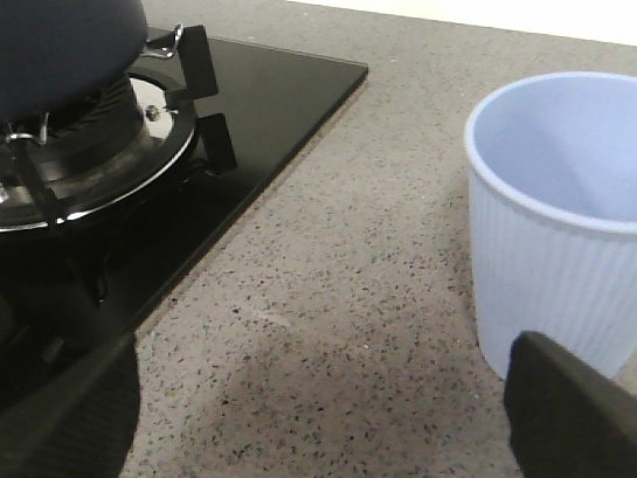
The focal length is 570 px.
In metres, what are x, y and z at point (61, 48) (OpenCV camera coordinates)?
(-0.122, -0.091, 0.274)

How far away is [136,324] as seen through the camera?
0.273m

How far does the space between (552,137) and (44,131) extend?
25.0cm

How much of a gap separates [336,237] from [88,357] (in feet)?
0.696

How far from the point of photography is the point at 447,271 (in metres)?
0.282

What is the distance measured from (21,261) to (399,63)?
0.970ft

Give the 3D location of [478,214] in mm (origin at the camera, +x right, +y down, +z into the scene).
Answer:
(51, -8, 182)

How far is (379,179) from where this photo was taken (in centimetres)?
34.0

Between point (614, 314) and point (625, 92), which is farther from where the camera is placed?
point (625, 92)

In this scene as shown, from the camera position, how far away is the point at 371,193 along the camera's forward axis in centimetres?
33.2

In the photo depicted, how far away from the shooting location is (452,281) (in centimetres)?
27.7

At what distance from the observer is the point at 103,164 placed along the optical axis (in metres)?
0.344

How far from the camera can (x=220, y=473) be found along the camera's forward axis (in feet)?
0.726

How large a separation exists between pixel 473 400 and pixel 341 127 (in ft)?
0.699

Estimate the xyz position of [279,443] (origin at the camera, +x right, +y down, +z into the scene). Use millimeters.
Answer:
(-15, 80, 227)

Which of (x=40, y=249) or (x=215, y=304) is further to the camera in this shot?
(x=40, y=249)

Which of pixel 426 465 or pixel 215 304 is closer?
pixel 426 465

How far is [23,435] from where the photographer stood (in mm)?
78

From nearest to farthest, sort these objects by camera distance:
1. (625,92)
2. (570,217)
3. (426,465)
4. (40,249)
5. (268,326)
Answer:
(570,217) → (625,92) → (426,465) → (268,326) → (40,249)

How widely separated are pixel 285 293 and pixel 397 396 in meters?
0.077

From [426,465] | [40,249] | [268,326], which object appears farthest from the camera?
[40,249]

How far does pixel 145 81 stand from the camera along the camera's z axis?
0.418 m

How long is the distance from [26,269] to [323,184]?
16.6 centimetres
